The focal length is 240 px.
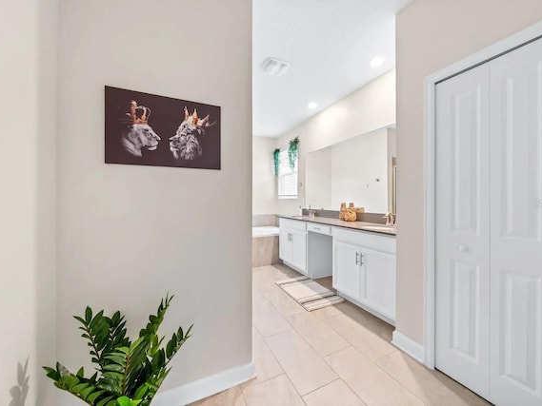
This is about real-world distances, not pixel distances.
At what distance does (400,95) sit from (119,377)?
2358mm

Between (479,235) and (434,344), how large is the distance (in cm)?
82

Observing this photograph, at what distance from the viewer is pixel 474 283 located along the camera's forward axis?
4.57 ft

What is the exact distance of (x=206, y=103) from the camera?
1435 millimetres

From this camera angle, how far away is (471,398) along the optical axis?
1.34m

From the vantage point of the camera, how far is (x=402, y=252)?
1.82 meters

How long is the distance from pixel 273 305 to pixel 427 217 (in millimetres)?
1774

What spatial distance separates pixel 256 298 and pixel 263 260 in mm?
1367

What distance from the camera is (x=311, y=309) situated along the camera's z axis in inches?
98.3

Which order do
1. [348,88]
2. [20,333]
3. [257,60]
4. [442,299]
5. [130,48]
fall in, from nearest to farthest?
[20,333], [130,48], [442,299], [257,60], [348,88]

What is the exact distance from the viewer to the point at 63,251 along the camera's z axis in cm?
115

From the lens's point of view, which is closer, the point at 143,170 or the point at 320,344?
the point at 143,170

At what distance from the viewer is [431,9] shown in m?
1.59

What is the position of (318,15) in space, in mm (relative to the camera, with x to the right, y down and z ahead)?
(376, -1461, 1836)

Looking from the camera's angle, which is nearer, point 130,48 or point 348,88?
point 130,48

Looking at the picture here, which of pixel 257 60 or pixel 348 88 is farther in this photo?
pixel 348 88

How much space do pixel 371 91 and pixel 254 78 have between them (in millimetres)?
1389

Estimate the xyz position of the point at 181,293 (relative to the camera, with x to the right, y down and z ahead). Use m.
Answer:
(-0.51, 0.52, 1.38)

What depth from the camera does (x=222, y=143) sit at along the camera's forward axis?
1.48 metres

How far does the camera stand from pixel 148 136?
4.24 ft

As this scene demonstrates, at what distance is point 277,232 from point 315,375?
299 centimetres

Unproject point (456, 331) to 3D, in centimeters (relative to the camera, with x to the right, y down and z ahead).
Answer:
(119, 82, 148)

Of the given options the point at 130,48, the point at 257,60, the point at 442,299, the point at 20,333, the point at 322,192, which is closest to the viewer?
the point at 20,333
